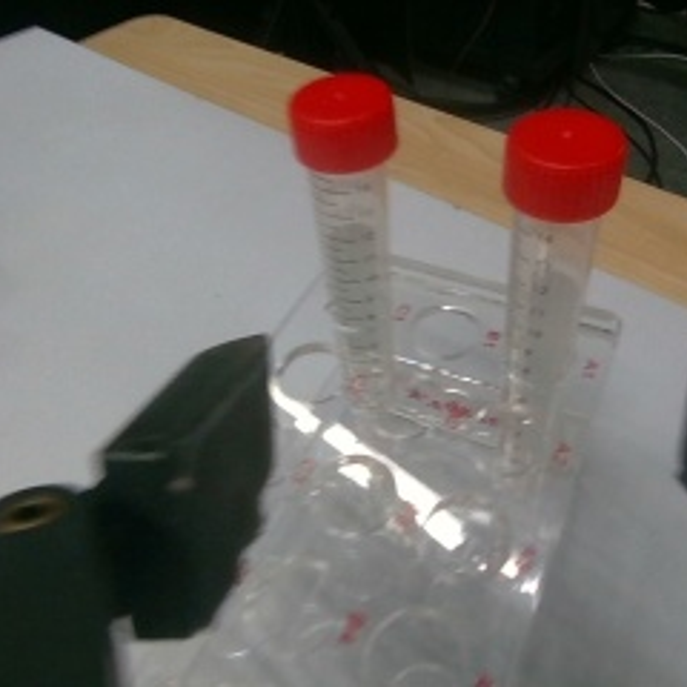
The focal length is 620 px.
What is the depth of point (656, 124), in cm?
150.0
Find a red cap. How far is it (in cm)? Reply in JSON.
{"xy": [568, 147], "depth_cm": 10.4}
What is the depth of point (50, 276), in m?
0.283
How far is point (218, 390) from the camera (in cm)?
7.4
